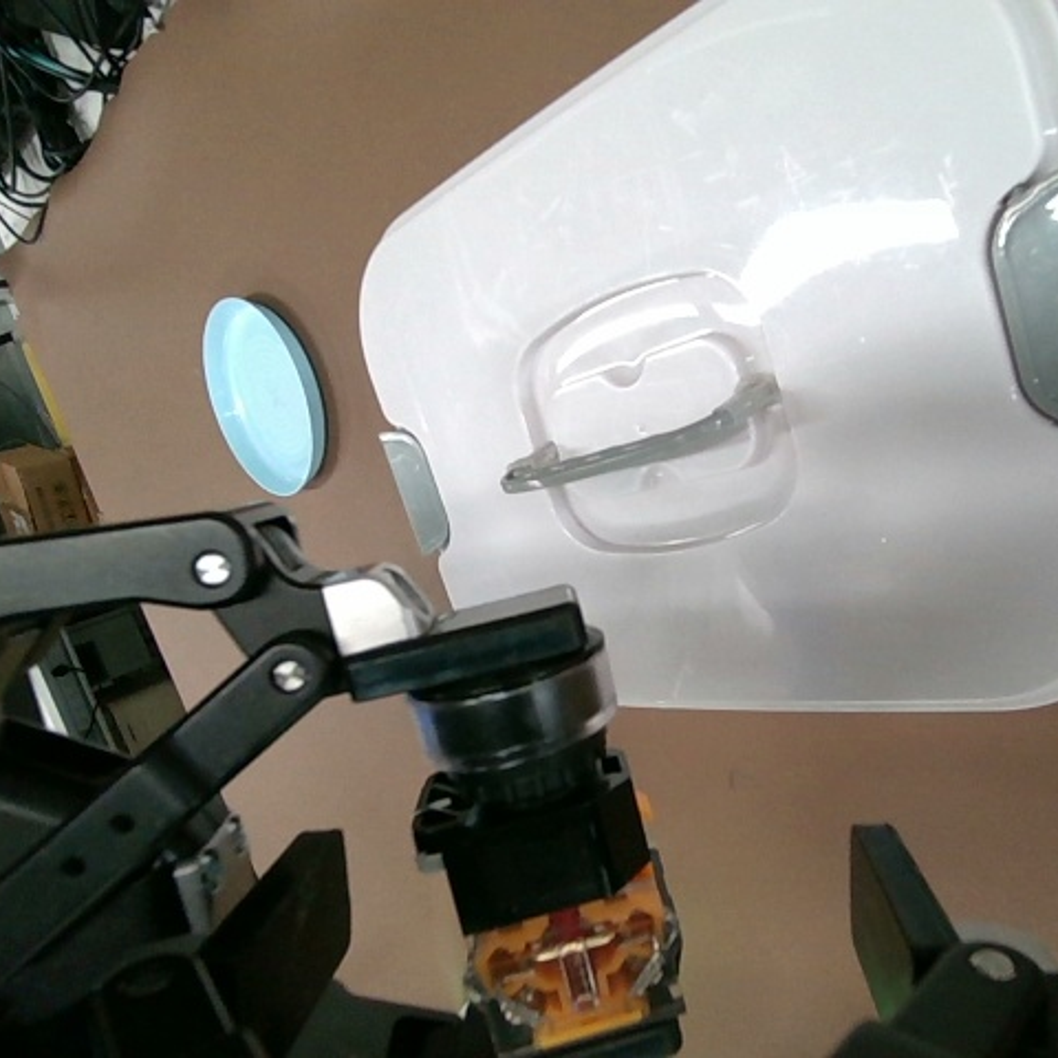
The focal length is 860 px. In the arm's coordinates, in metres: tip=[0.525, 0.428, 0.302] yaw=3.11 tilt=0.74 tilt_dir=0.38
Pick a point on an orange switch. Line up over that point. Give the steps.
Orange switch: pixel (556, 880)
Spot straight below the gripper: (915, 581)
Error right in the picture ≈ -0.011 m
Error up in the picture ≈ -0.013 m
Picture right, in the arm's axes = (cos(yaw), sin(yaw)) = (cos(3.11), sin(3.11)) = (-1.000, 0.032)
Picture up, in the arm's axes = (-sin(yaw), cos(yaw)) = (-0.032, -1.000)
Move = error right × picture right + error up × picture up = -0.011 × (-1.000, 0.032) + (-0.013) × (-0.032, -1.000) = (0.011, 0.013) m
New position = tip + move = (0.525, 0.428) + (0.011, 0.013) = (0.536, 0.441) m
Distance to move = √(0.011² + 0.013²) = 0.017 m
Lined up already (within 0.02 m)? 0.017 < 0.02, so yes
